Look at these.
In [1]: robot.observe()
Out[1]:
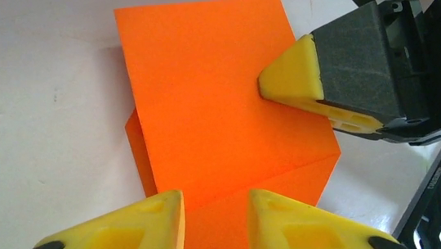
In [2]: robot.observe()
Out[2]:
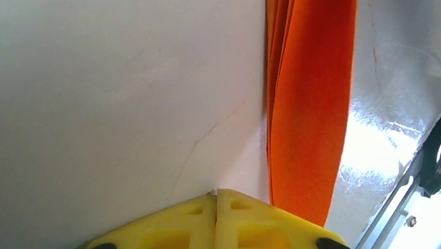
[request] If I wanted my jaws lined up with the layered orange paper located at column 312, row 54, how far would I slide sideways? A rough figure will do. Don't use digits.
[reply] Right: twenty-eight millimetres.
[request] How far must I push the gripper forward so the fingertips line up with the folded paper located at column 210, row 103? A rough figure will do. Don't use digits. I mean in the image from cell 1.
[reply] Eighty millimetres.
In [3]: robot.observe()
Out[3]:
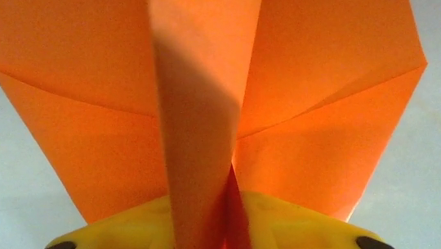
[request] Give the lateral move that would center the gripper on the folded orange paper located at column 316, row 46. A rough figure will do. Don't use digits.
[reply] Right: twenty-six millimetres.
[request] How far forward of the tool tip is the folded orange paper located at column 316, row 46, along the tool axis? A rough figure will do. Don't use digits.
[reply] Eleven millimetres.
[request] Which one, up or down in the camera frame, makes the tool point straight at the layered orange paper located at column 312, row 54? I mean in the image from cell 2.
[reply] Up.
